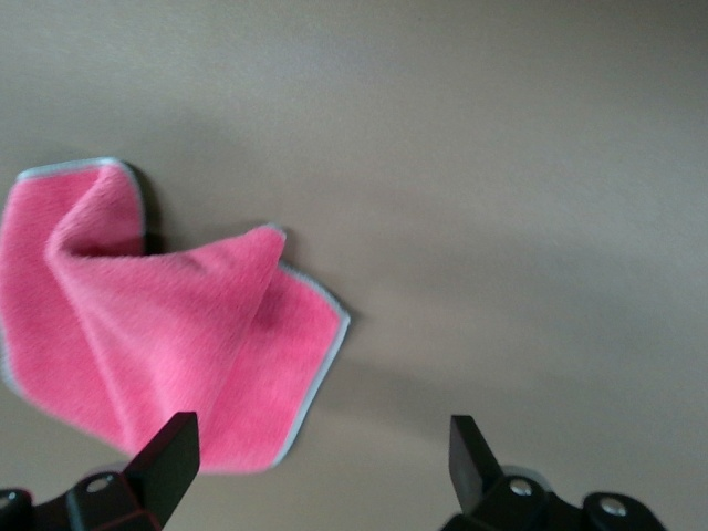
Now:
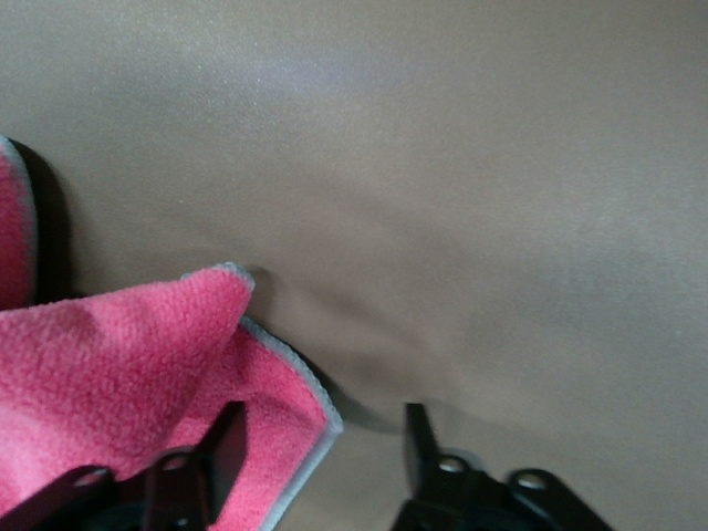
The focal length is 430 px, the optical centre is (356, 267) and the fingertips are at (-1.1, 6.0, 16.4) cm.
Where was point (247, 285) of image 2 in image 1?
[282, 237]
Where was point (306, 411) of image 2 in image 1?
[325, 319]
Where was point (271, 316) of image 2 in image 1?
[298, 259]
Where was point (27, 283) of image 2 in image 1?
[141, 248]
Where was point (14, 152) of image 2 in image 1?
[127, 167]
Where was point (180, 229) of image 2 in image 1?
[234, 207]
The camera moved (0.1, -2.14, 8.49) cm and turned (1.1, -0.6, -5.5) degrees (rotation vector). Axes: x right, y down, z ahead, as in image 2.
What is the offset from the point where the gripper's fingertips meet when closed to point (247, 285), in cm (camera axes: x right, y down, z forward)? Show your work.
Same point in image 1: (282, 237)
Lens distortion: small
With the camera's turn undone = (282, 237) rotated by (-1.1, 0.6, 5.5) degrees = (290, 239)
Shift in y = 239 - 285 = -46 px
Pixels from centre = 239 - 267 = -28 px
Depth = (focal length · move down - pixels from centre · move ahead) / shift = (430 · (-2.14) - (-28) · 8.49) / (-46) = (-920.2 - (-237.72)) / (-46) = -682.48 / (-46) = 14.8 cm
Right of the camera = (x - centre x) · depth / focal length = (247 - 356) · 14.8 / 430 = -3.8 cm
Down from the camera = (y - centre y) · depth / focal length = (285 - 267) · 14.8 / 430 = 0.6 cm
Offset = (right, down, depth) - fingertips = (-3.8, 0.6, 14.8) - (-1.1, 6.0, 16.4) = (-2.7, -5.4, -1.6) cm
Is that point where the fingertips would close? no
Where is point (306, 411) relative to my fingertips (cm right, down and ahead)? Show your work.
Same point in image 1: (325, 319)
Lens distortion: small
With the camera's turn undone = (325, 319) rotated by (-1.1, 0.6, 5.5) degrees = (324, 324)
Shift in y = 324 - 411 = -87 px
Pixels from centre = 324 - 267 = 57 px
Depth = (focal length · move down - pixels from centre · move ahead) / shift = (430 · (-2.14) - 57 · 8.49) / (-87) = (-920.2 - 483.93) / (-87) = -1404.13 / (-87) = 16.1 cm
Right of the camera = (x - centre x) · depth / focal length = (306 - 356) · 16.1 / 430 = -1.9 cm
Down from the camera = (y - centre y) · depth / focal length = (411 - 267) · 16.1 / 430 = 5.4 cm
Offset = (right, down, depth) - fingertips = (-1.9, 5.4, 16.1) - (-1.1, 6.0, 16.4) = (-0.8, -0.6, -0.3) cm
Is that point where the fingertips would close? yes
